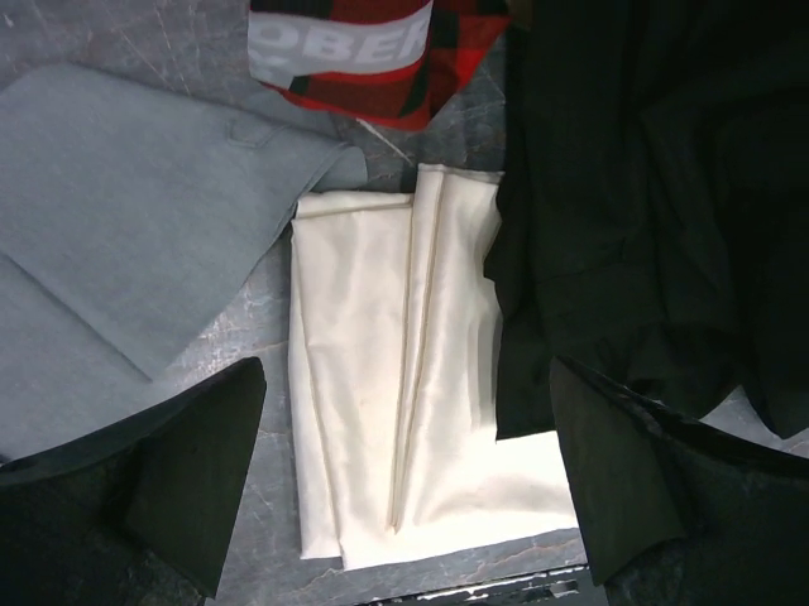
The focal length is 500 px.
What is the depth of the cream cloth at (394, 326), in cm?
32.2
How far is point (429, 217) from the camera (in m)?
0.296
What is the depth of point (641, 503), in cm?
9.0
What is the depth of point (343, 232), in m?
0.284
